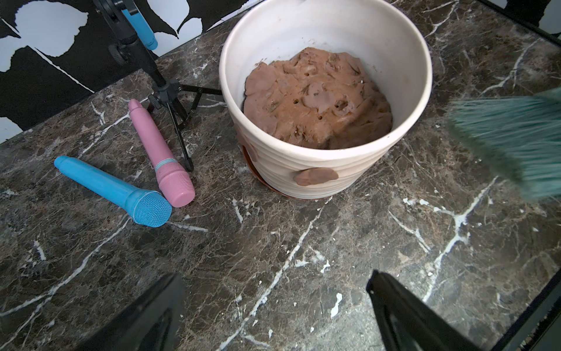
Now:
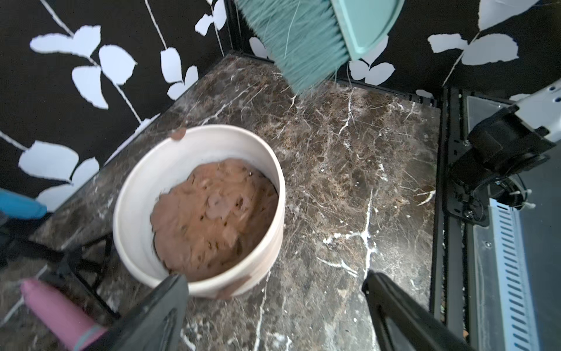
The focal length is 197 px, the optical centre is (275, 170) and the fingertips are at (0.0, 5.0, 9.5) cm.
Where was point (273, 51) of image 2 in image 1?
out of view
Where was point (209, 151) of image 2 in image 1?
[327, 34]
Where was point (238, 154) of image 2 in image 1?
[359, 51]
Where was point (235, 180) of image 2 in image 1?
[343, 81]
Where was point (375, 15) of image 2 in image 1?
out of view
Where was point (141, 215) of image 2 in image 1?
[240, 73]
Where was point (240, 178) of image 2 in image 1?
[349, 81]
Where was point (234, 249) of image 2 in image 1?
[322, 147]
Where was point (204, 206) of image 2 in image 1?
[302, 91]
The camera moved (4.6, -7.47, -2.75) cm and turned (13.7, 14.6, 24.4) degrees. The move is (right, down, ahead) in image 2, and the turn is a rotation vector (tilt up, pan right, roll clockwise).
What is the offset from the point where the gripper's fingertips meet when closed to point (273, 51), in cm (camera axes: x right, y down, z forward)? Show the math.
Same point in image 1: out of view, so can't triangulate
Depth ≈ 17.7 cm
Right of the camera ≈ -0.2 cm
Down from the camera ≈ -10.0 cm
Offset = (right, down, depth) − fingertips = (-0.2, -10.0, 17.7) − (0.0, 5.0, 9.5) = (-0.2, -15.0, 8.2) cm
Between the fingers? no
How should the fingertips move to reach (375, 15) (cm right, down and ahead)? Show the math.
Same point in image 1: out of view, so can't triangulate
Depth ≈ 15.9 cm
Right of the camera ≈ 8.1 cm
Down from the camera ≈ -11.7 cm
Offset = (right, down, depth) − fingertips = (8.1, -11.7, 15.9) − (0.0, 5.0, 9.5) = (8.1, -16.7, 6.4) cm
Between the fingers? no
